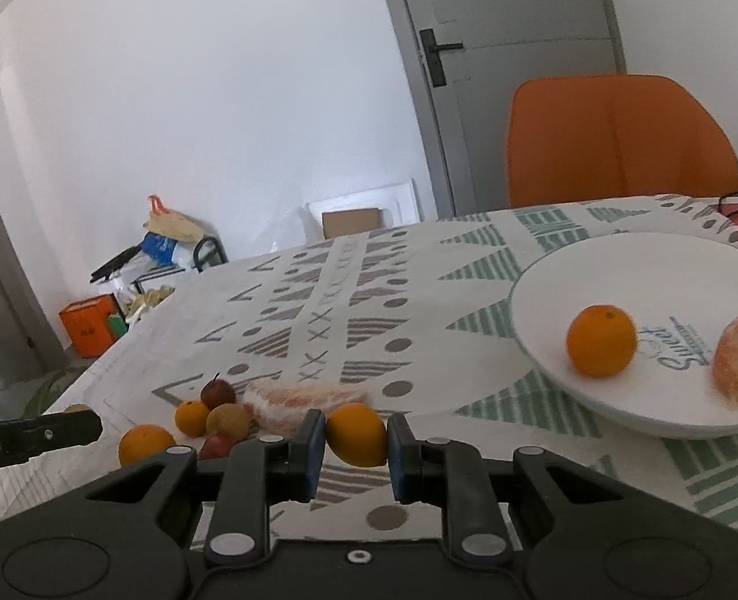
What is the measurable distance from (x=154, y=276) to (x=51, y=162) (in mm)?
1065

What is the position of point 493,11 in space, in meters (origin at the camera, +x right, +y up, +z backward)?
(0.477, 1.101, -1.318)

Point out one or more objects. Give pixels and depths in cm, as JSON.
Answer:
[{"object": "white plate", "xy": [565, 381], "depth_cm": 18.3}]

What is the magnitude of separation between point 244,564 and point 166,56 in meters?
2.10

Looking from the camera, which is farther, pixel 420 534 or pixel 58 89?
pixel 58 89

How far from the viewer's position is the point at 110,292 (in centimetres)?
199.0

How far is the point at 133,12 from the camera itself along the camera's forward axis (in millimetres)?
1454

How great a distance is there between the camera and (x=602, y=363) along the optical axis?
0.670 feet

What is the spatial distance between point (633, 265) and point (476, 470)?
10.51 inches

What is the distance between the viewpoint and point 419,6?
1356 mm

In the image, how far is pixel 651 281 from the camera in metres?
0.26

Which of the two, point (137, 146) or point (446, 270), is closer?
point (446, 270)

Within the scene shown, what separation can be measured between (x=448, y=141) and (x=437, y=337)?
1.47 meters

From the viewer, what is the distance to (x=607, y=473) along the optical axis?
6.50 inches

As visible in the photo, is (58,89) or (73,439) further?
(58,89)

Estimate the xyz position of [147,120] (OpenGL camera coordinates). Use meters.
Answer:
(-1.039, 0.859, -1.713)

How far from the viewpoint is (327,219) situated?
1784 millimetres

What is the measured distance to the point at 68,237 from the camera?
2074 mm
